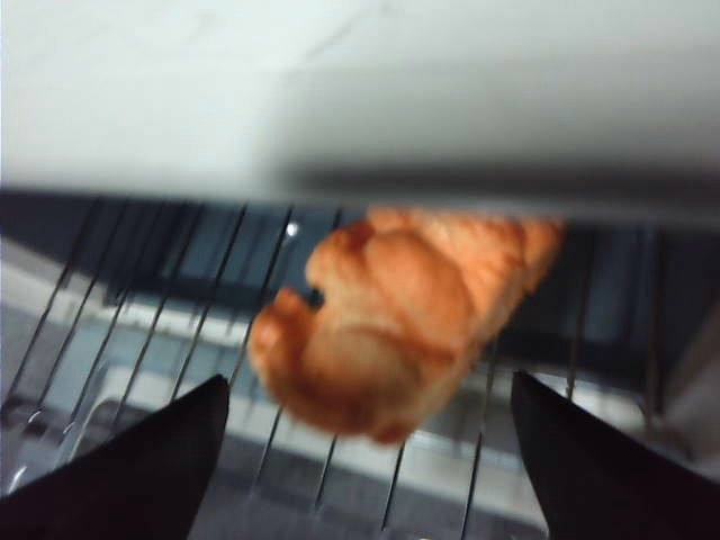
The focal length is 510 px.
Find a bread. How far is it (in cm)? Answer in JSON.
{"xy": [394, 321], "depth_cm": 12.3}
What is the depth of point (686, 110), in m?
0.066
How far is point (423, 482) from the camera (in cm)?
21.7
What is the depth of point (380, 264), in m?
0.124
